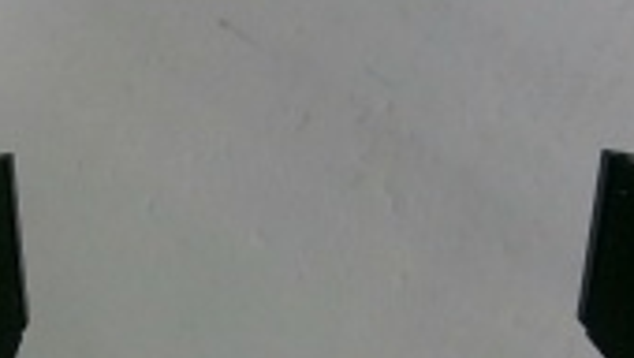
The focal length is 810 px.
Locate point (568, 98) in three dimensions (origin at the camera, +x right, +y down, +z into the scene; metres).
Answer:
(0.086, -0.028, 0.291)

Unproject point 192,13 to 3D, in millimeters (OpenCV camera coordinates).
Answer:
(-44, -58, 278)

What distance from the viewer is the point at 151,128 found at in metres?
0.276

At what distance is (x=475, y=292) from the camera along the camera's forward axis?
28.6cm

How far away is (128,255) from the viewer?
10.81 inches

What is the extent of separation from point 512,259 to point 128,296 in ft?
0.434

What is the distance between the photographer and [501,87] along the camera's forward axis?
0.289 m

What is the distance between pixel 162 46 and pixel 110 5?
0.076 ft

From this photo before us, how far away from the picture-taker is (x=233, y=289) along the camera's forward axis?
0.278 m

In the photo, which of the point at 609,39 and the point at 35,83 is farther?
the point at 609,39

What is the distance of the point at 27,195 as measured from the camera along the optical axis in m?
0.272

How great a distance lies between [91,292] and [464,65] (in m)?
0.151

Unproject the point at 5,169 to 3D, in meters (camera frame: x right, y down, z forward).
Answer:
(-0.040, -0.001, 0.100)

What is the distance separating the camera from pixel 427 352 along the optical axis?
0.284 metres

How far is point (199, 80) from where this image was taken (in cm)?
27.8

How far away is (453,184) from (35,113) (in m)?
0.147

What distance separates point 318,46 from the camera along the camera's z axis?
0.927 ft

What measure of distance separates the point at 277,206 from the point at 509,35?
100 mm

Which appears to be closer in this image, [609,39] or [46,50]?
[46,50]

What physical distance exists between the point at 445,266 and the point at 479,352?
31mm
